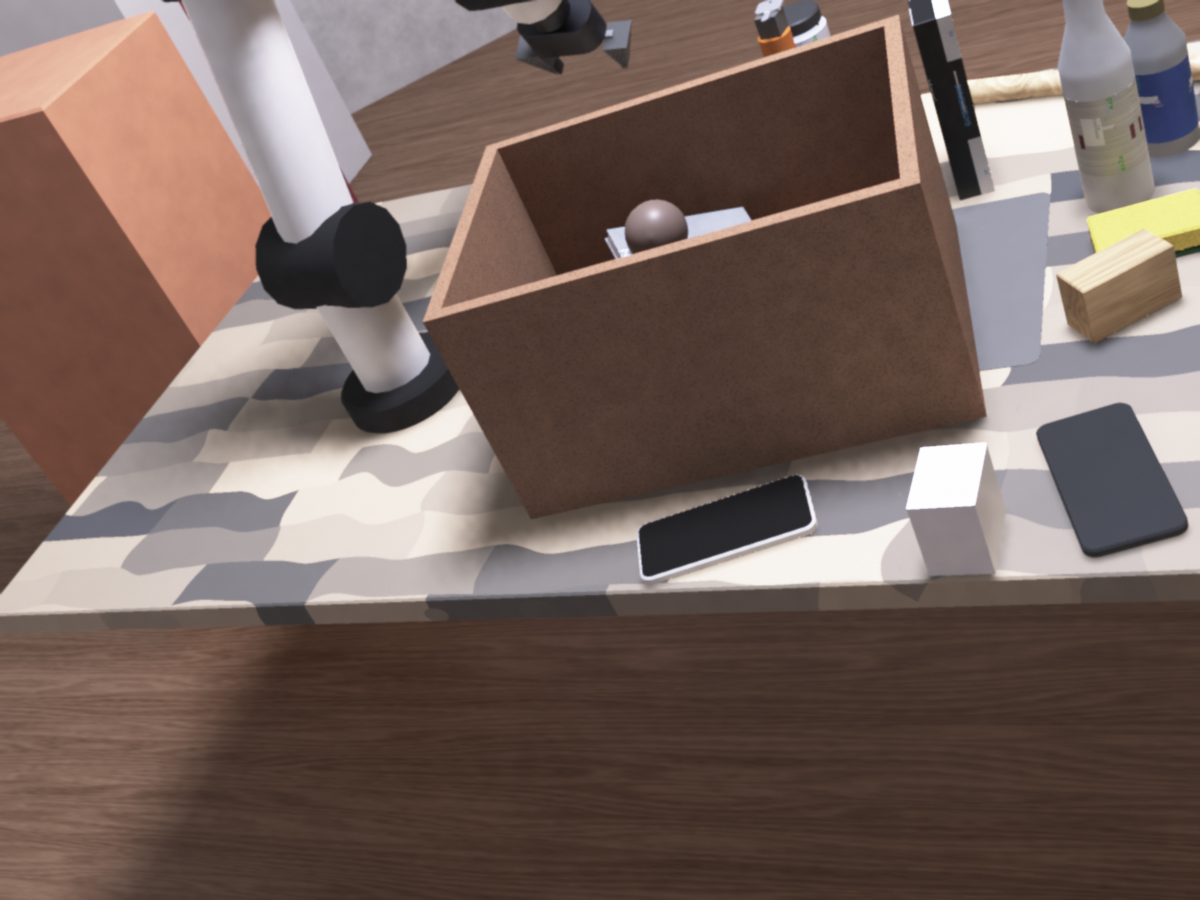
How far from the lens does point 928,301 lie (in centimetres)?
108.1

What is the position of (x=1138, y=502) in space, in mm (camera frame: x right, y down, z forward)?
(376, 37, 1000)

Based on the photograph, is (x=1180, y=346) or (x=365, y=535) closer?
(x=1180, y=346)

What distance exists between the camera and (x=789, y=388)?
3.760 feet

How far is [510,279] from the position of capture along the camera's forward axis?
1.315 meters

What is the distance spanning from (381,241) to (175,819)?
111.8cm

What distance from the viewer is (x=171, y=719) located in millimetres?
2308

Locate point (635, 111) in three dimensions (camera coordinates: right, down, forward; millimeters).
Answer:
(33, -312, 1320)

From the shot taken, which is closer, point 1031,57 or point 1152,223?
point 1152,223

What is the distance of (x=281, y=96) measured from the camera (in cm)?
131.4

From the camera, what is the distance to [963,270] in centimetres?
130.6

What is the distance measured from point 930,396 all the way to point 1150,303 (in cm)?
19.8

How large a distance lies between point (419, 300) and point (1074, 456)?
0.859m

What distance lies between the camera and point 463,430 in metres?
1.425

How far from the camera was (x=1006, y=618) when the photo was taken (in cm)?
181.1

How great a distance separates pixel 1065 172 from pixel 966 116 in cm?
11.4

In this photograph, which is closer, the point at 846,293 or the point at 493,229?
the point at 846,293
